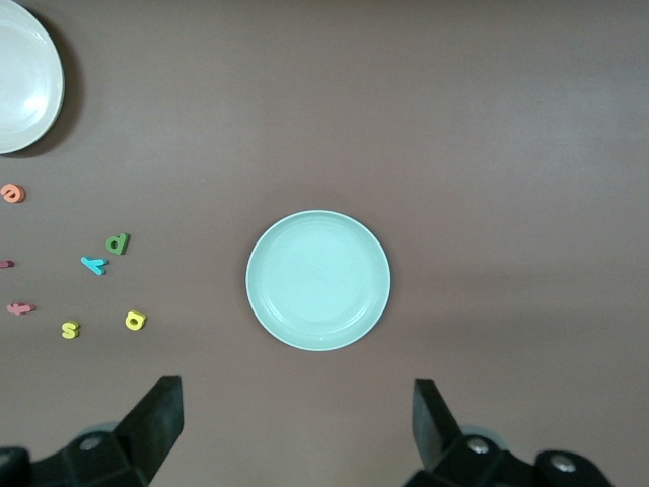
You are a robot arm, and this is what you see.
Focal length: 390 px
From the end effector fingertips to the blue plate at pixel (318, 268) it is 39.5 cm.
